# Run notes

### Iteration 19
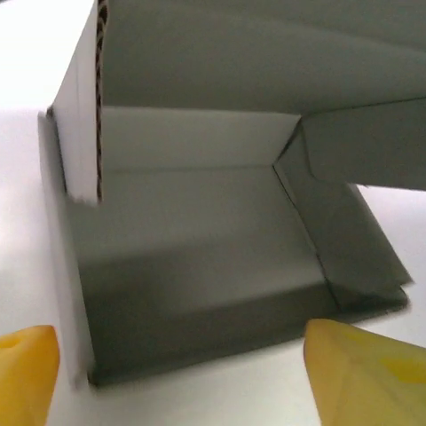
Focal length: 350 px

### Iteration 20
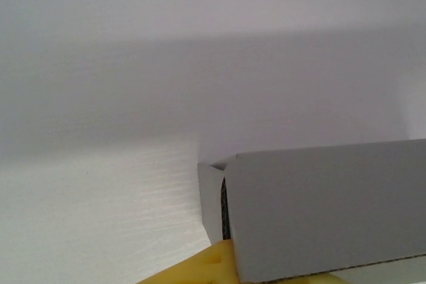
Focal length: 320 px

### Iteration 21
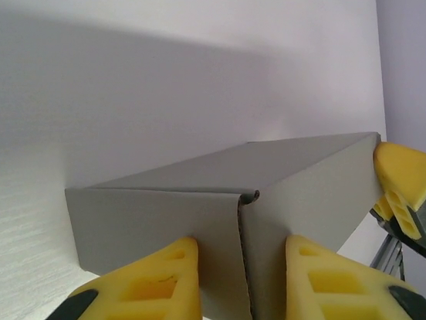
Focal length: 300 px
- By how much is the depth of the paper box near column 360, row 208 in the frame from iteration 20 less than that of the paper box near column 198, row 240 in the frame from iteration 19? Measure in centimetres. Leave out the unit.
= 10.4
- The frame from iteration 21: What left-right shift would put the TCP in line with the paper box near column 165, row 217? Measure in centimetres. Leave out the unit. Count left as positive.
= 2.4
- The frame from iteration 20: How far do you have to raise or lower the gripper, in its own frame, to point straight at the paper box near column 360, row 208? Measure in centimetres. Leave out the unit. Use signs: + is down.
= -2.1
